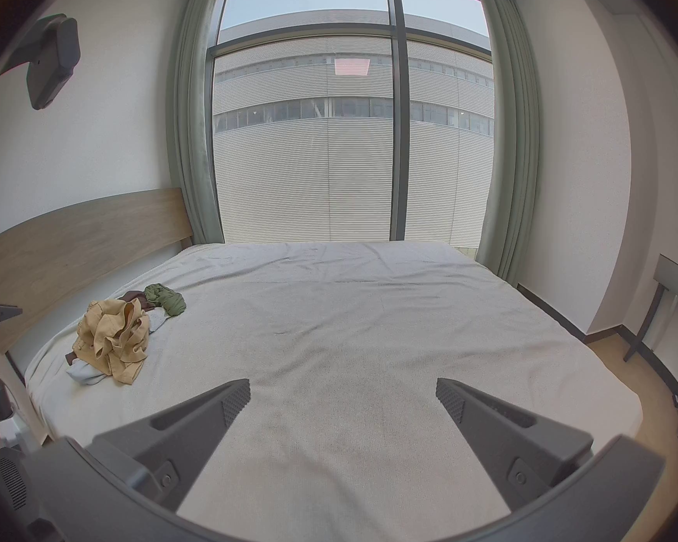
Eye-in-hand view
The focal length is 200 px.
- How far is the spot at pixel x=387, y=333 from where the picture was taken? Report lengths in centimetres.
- 49.4 cm
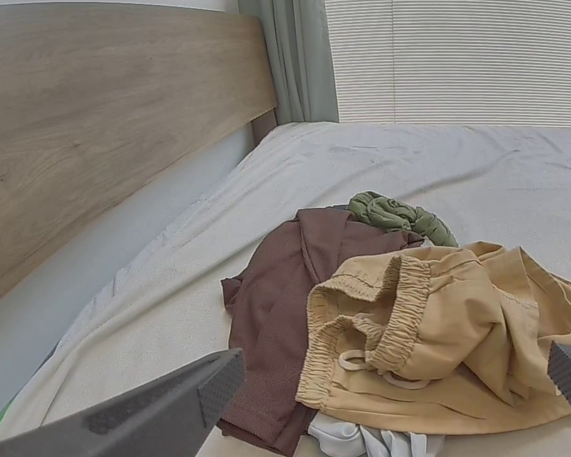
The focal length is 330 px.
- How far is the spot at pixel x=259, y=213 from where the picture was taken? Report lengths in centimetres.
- 74.4 cm
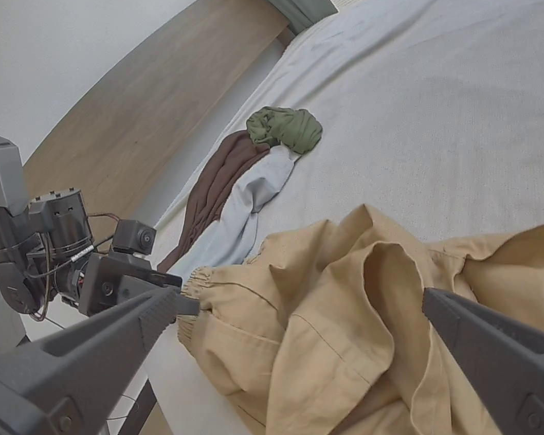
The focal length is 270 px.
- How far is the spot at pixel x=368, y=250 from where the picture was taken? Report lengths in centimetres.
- 16.0 cm
